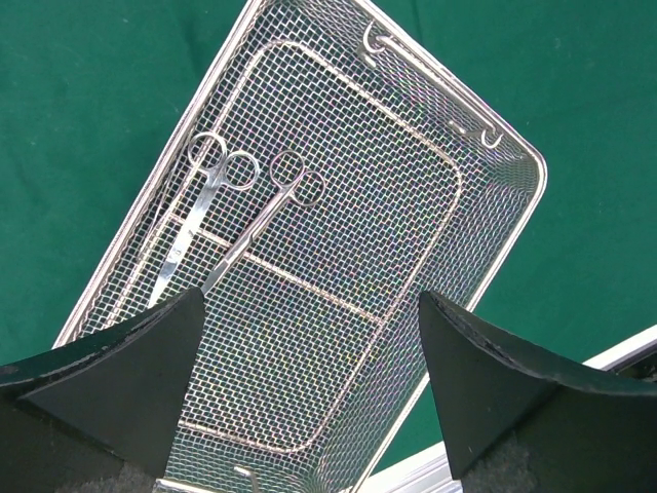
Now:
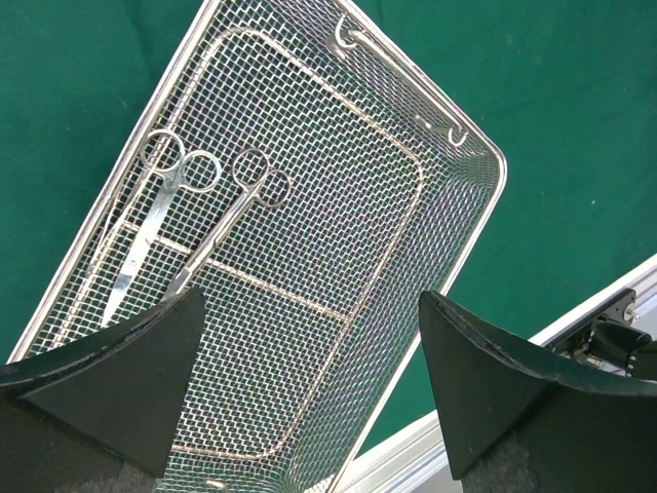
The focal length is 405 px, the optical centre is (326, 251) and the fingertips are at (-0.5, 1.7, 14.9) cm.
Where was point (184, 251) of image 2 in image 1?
[223, 244]
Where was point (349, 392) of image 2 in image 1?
[379, 394]
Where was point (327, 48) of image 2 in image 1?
[360, 55]
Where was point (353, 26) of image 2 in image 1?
[382, 32]
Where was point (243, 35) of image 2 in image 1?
[283, 46]
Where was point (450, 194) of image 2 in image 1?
[489, 199]
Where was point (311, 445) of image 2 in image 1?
[340, 445]
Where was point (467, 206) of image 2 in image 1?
[506, 211]
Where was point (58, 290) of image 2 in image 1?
[103, 273]
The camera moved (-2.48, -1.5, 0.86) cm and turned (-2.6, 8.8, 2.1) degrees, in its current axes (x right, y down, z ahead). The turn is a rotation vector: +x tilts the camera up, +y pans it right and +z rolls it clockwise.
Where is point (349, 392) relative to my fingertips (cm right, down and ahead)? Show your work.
Match in image 1: (379, 394)
Lens distortion: small
With the camera's turn undone = (379, 394) rotated by (2.6, -8.8, -2.1) degrees = (321, 372)
Parallax in x = 321 - 349 = -28 px
Pixels from centre = 321 - 326 = -5 px
Depth = (focal length × move right - pixels from centre × move ahead) / parallax = (405 × (-2.48) - (-5) × 0.86) / (-28) = (-1004.4 - (-4.3)) / (-28) = -1000.1 / (-28) = 35.7 cm
Right of the camera = (x - centre x) × depth / focal length = (349 - 326) × 35.7 / 405 = 2.0 cm
Down from the camera = (y - centre y) × depth / focal length = (392 - 251) × 35.7 / 405 = 12.4 cm
Offset = (right, down, depth) - fingertips = (2.0, 12.4, 35.7) - (-0.5, 1.7, 14.9) = (2.5, 10.7, 20.8) cm
Would the fingertips close on that exact spot? no
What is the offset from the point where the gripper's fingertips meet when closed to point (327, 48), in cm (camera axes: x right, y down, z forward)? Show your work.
Match in image 1: (360, 55)
Lens distortion: small
With the camera's turn undone = (360, 55) rotated by (2.6, -8.8, -2.1) degrees = (290, 32)
Parallax in x = 290 - 327 = -37 px
Pixels from centre = 290 - 326 = -36 px
Depth = (focal length × move right - pixels from centre × move ahead) / parallax = (405 × (-2.48) - (-36) × 0.86) / (-37) = (-1004.4 - (-30.96)) / (-37) = -973.44 / (-37) = 26.3 cm
Right of the camera = (x - centre x) × depth / focal length = (327 - 326) × 26.3 / 405 = 0.1 cm
Down from the camera = (y - centre y) × depth / focal length = (48 - 251) × 26.3 / 405 = -13.2 cm
Offset = (right, down, depth) - fingertips = (0.1, -13.2, 26.3) - (-0.5, 1.7, 14.9) = (0.6, -14.9, 11.4) cm
Would the fingertips close on that exact spot? no
